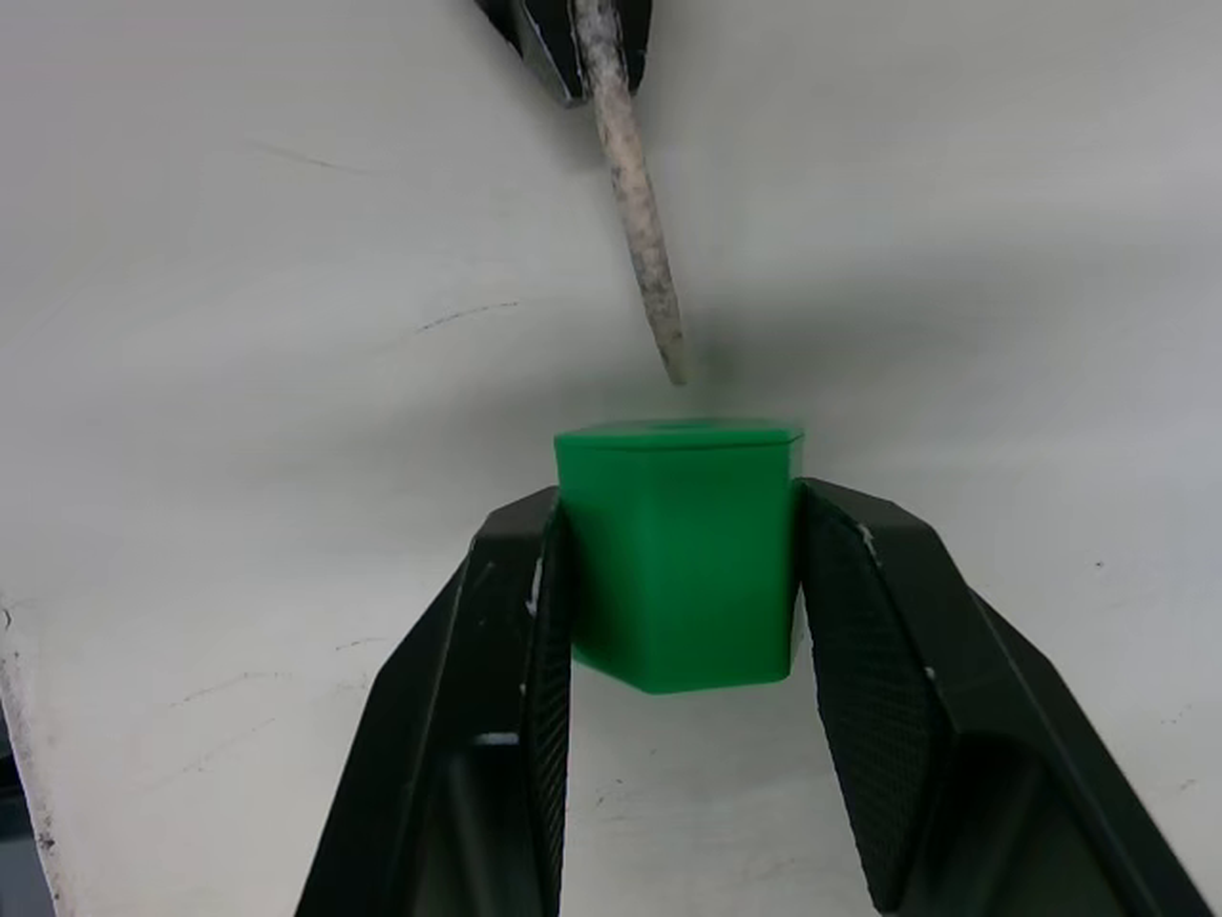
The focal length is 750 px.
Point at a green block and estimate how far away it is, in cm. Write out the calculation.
Location: (676, 507)
Opposite edges: (580, 561), (792, 551)
Span in pixels = √((792 − 580)² + (561 − 551)²) = 212 px
Real span ≈ 2.5 cm
Distance = focal length × real span ÷ span in pixels = 750 × 2.5 ÷ 212 = 8.8 cm
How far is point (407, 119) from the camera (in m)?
0.105
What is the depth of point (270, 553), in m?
0.107
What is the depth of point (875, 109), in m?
0.108
